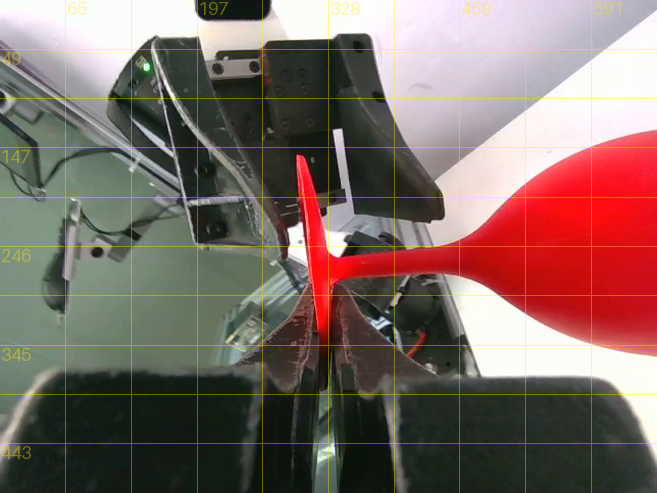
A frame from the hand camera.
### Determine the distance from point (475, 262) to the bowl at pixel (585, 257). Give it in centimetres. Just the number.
3.3

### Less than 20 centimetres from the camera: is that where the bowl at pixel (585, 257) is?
yes

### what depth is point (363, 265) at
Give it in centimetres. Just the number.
13.7

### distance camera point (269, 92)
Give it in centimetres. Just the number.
22.0

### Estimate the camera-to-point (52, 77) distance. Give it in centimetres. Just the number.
59.7

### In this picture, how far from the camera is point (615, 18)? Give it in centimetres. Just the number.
58.5

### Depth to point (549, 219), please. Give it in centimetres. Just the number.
12.9

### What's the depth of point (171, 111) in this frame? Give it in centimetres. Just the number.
18.9

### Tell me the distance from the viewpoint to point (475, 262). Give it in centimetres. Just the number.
13.8

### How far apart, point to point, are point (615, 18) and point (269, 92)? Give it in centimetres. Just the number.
63.2

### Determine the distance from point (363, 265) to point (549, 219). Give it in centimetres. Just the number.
6.2

